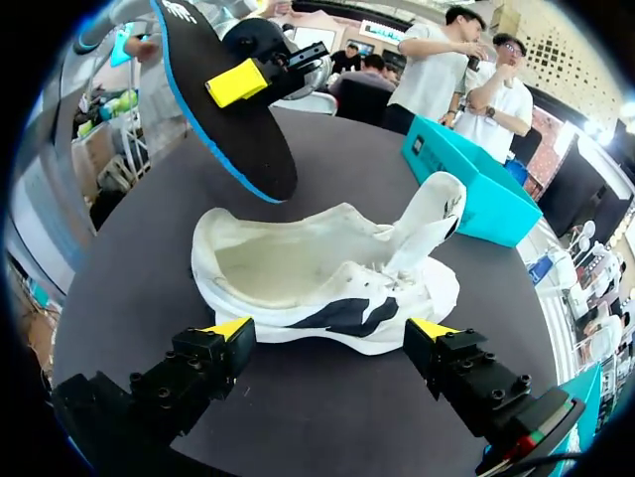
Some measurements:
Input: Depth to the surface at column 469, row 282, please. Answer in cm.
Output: 30.2
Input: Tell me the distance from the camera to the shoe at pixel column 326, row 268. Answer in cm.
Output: 18.1
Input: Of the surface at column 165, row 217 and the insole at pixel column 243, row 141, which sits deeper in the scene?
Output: surface at column 165, row 217
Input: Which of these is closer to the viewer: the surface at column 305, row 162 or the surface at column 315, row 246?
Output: surface at column 315, row 246
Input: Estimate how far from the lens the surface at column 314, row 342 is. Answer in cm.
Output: 19.9
